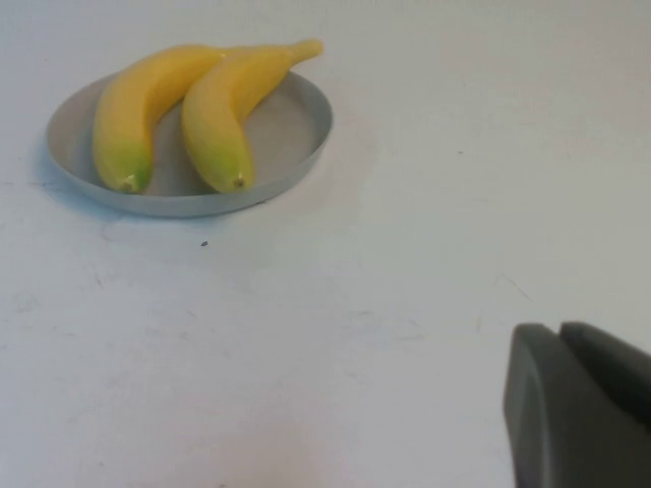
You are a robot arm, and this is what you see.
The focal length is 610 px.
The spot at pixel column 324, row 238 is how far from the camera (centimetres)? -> It's 36.7 centimetres away.
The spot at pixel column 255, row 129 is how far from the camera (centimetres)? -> It's 45.4 centimetres away.
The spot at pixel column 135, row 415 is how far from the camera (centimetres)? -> It's 26.8 centimetres away.
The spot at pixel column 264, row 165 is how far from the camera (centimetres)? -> It's 41.9 centimetres away.
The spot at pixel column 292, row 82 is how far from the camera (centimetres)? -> It's 49.0 centimetres away.
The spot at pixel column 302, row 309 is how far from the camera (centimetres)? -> It's 32.2 centimetres away.
